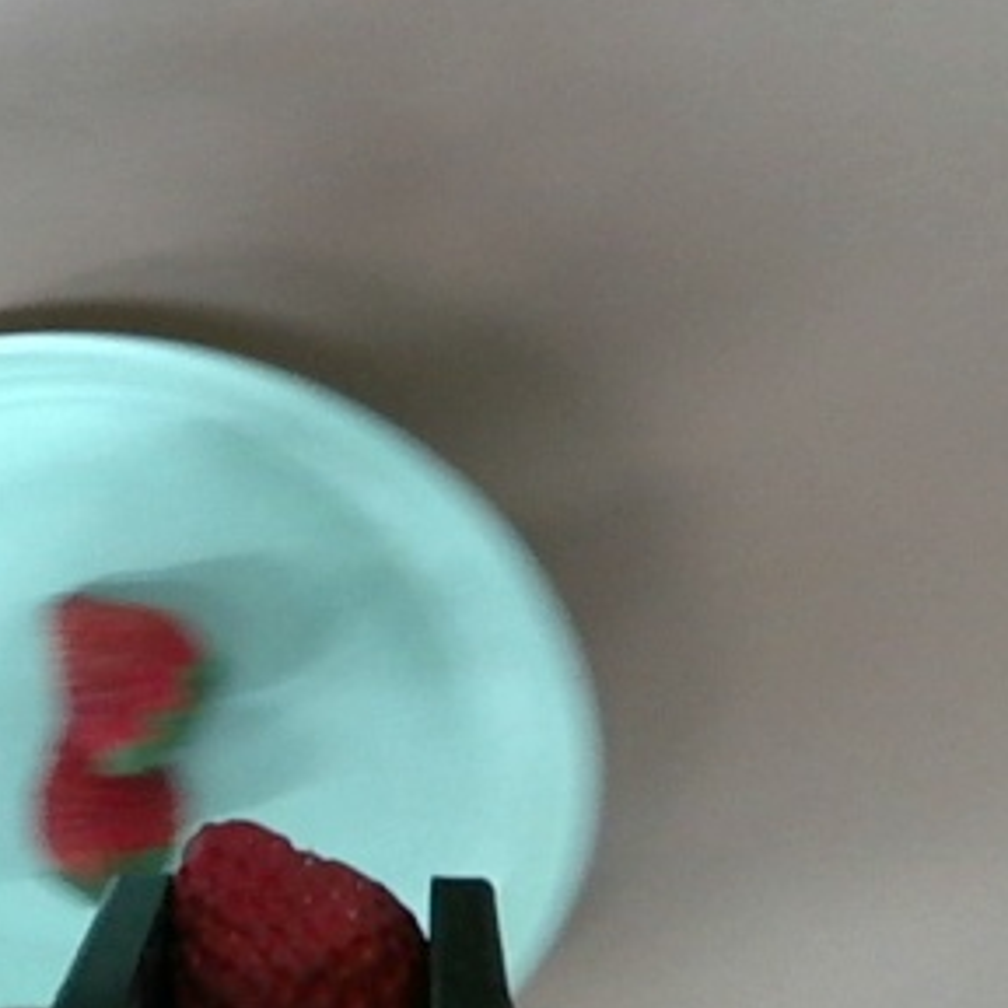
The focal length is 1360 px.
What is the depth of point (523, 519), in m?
0.275
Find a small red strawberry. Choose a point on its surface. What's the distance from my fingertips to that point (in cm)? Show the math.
Where the fingertips would meet: at (296, 955), depth ≈ 16.4 cm
Small red strawberry: at (103, 827), depth ≈ 26.3 cm
Forward = object depth − fingertip depth = 26.3 − 16.4 = 9.9 cm
Right of the fingertips ≈ -4.4 cm
Down from the fingertips ≈ 1.3 cm
Distance = √(forward² + right² + down²) = √(9.9² + (-4.4)² + 1.3²) = 10.9 cm
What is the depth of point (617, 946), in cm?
32.1
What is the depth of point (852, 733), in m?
0.300
